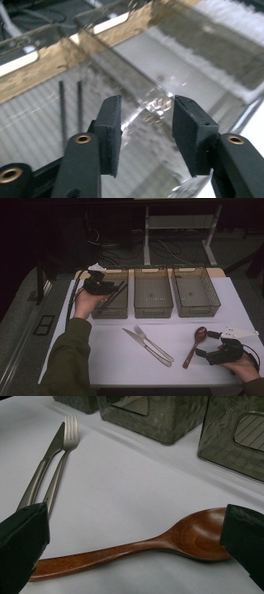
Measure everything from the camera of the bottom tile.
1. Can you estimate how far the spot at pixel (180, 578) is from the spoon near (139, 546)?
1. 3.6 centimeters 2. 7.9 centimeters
1
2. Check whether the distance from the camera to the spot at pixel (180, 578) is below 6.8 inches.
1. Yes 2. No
1
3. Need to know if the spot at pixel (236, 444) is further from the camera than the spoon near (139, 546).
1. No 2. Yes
2
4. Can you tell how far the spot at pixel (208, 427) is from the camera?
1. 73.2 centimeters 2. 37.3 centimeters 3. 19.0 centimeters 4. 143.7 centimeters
3
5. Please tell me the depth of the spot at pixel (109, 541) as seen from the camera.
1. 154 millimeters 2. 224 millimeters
1
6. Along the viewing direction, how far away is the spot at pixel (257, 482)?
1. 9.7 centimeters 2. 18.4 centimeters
2
